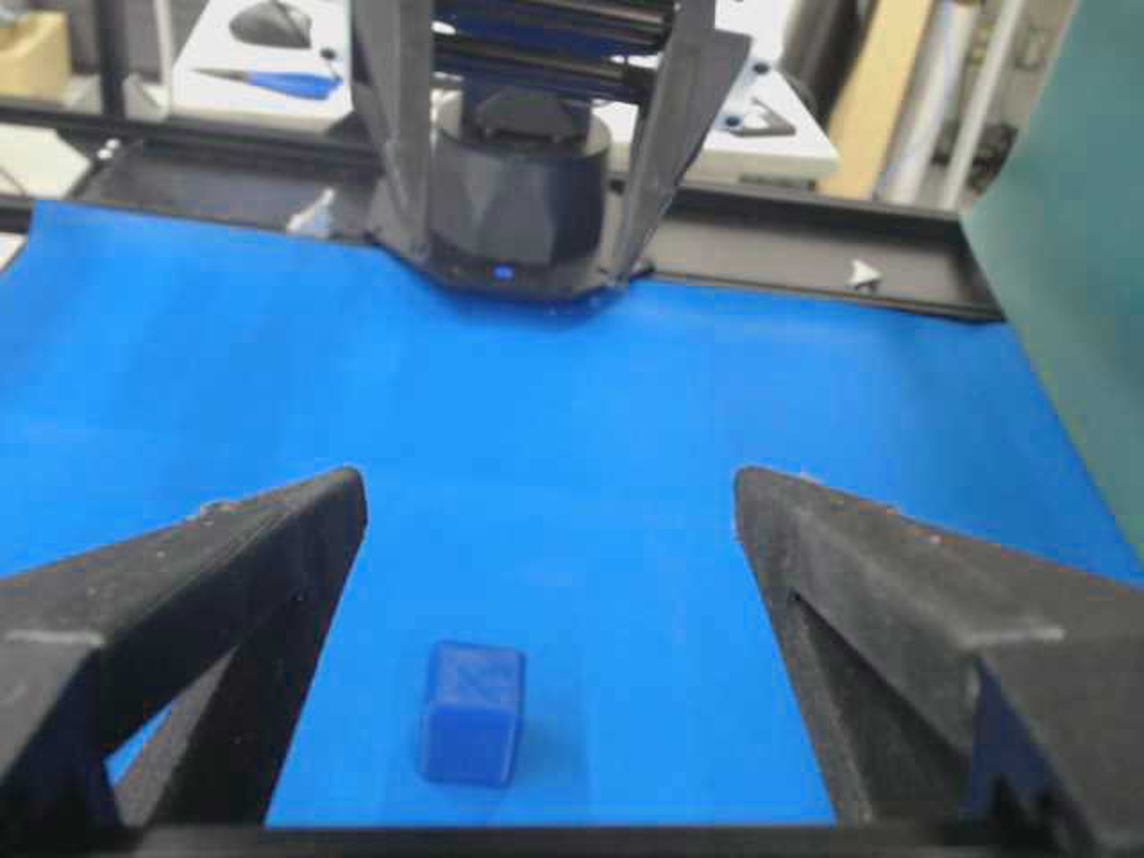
What's the grasp width for the block at (474, 710)? In millimeters, please. A rough figure will do. Digits only. 37
How far into the scene is the block at (474, 710), counting from the camera? In millimeters, please. A rough figure will do. Digits only. 439
